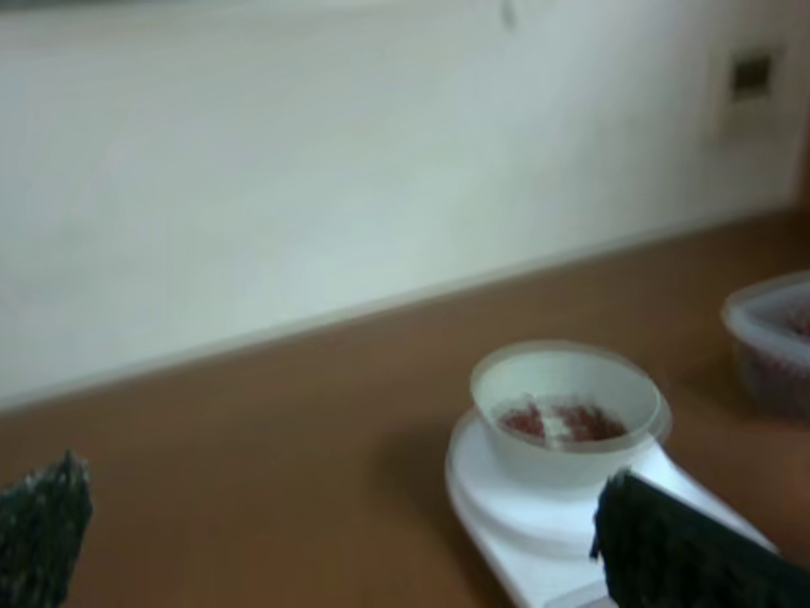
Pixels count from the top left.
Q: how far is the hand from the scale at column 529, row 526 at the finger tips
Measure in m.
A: approximately 0.284m
